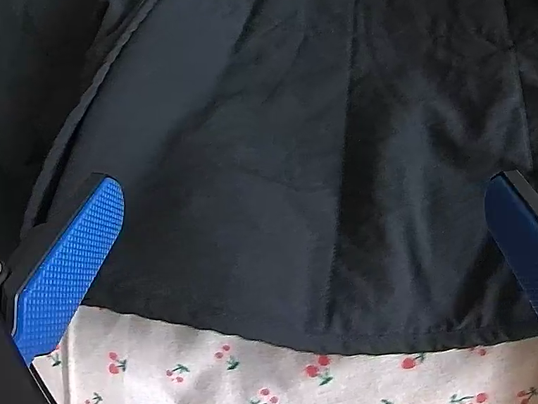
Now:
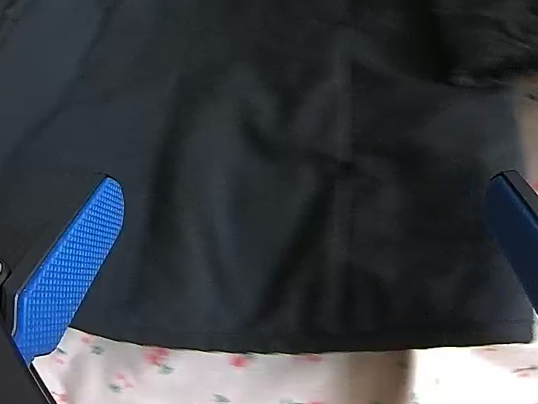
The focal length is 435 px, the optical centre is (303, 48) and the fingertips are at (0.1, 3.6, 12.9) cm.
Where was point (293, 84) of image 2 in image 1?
[475, 97]
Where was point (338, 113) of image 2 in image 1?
[520, 127]
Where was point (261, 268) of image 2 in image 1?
[458, 267]
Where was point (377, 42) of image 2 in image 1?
out of view
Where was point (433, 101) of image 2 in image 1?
out of view
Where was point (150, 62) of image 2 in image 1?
[318, 60]
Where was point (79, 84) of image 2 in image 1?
[235, 74]
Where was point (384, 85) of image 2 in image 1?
out of view
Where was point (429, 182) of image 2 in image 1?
out of view
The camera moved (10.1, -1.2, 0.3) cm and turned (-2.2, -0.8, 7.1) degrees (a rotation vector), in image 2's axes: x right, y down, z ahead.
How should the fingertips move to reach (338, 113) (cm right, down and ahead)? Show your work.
Same point in image 1: (520, 127)
Lens distortion: too large to triangulate
Estimated depth: about 19.6 cm
Right of the camera = (x - centre x) * depth / focal length = (338 - 303) * 19.6 / 435 = 1.6 cm
Down from the camera = (y - centre y) * depth / focal length = (113 - 48) * 19.6 / 435 = 2.9 cm
From the fingertips = (right, down, depth) - fingertips = (1.6, 2.9, 19.6) - (0.1, 3.6, 12.9) = (1.5, -0.7, 6.7) cm
Is that point where the fingertips would close? no
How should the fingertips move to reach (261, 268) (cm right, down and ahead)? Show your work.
Same point in image 1: (458, 267)
Lens distortion: too large to triangulate
Estimated depth: about 16.6 cm
Right of the camera: about -1.8 cm
Down from the camera: about 9.2 cm
From the fingertips = (right, down, depth) - fingertips = (-1.8, 9.2, 16.6) - (0.1, 3.6, 12.9) = (-1.9, 5.6, 3.7) cm
Is that point where the fingertips would close? no
